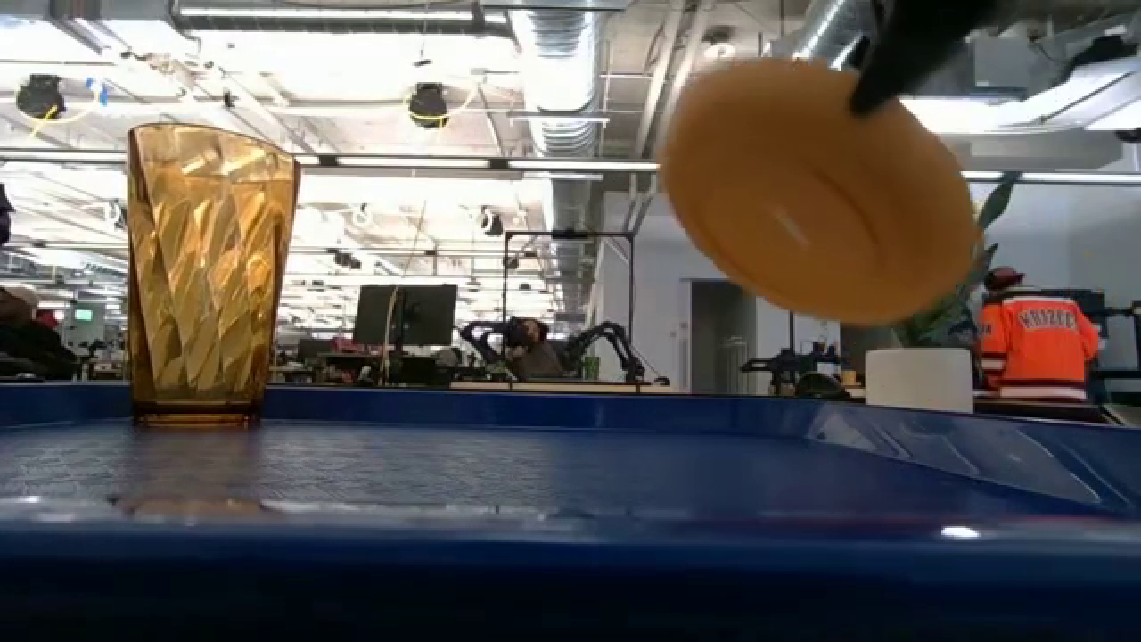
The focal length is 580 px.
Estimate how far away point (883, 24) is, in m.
0.336
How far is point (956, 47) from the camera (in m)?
0.326
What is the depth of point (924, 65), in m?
0.314
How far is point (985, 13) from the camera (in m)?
0.296
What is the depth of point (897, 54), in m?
0.314
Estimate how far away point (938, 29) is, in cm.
30.6
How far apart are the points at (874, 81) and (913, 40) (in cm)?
2.6
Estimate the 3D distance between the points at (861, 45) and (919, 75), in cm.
10.3
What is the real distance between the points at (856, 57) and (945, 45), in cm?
11.6
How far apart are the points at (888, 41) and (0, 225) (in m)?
0.586
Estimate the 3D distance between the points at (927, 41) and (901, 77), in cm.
2.0
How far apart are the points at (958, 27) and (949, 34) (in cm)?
0.5
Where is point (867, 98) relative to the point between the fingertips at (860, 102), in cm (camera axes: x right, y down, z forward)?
0.2, 0.0, -0.5
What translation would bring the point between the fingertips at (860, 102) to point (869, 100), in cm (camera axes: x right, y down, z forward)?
0.2, 0.1, -0.5
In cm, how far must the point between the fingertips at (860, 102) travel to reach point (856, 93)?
0.6
